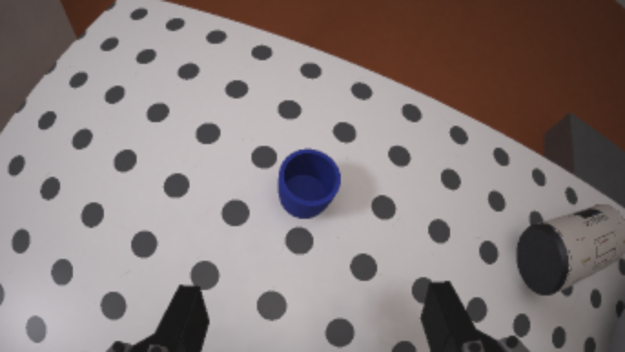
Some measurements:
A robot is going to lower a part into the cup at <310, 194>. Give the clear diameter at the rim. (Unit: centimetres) 3.9 centimetres
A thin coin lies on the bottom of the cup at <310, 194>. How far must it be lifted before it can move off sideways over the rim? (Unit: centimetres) 3.4 centimetres
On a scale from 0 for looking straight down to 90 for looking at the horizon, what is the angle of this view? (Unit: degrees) 26°
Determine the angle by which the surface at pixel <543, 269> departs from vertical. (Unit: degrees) 0°
